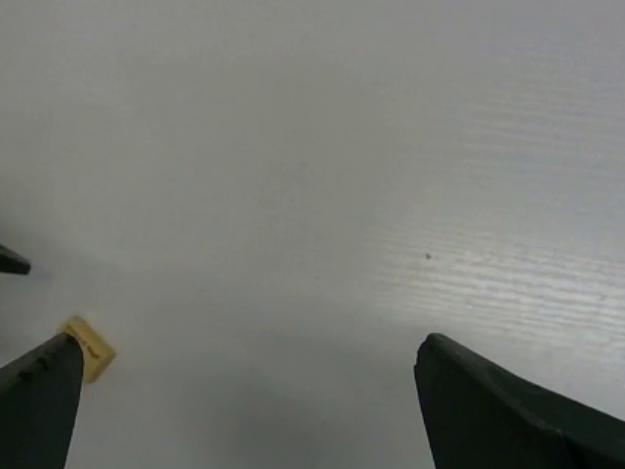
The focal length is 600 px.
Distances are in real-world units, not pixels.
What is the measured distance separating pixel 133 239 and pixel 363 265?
0.127m

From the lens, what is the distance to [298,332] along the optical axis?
0.979 feet

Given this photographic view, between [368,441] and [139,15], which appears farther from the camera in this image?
[139,15]

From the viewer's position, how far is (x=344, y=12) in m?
0.318

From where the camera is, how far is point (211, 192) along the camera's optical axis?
31.8 centimetres

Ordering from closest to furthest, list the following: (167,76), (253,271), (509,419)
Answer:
(509,419), (253,271), (167,76)

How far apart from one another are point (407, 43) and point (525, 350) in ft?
0.526

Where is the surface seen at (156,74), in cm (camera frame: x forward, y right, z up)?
(33.4, -8.9, 9.1)

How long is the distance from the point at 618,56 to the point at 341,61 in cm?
12.9

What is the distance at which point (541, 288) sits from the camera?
0.282 m

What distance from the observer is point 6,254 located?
10.10 inches

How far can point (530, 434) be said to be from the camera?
89 mm

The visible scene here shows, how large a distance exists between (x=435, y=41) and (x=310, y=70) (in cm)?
6.4

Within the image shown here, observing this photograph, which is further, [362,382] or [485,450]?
[362,382]

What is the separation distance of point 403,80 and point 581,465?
254 mm

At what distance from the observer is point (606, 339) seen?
27.4 centimetres

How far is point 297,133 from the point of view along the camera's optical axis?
313 mm

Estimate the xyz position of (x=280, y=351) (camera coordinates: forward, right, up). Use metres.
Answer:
(0.299, -0.016, -0.059)

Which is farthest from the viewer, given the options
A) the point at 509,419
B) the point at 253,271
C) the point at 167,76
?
the point at 167,76

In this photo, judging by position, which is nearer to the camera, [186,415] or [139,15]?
[186,415]

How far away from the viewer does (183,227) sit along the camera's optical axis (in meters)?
0.318

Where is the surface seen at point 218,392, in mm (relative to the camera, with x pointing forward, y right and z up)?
(301, -48, -81)

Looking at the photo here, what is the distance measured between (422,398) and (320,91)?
206 mm
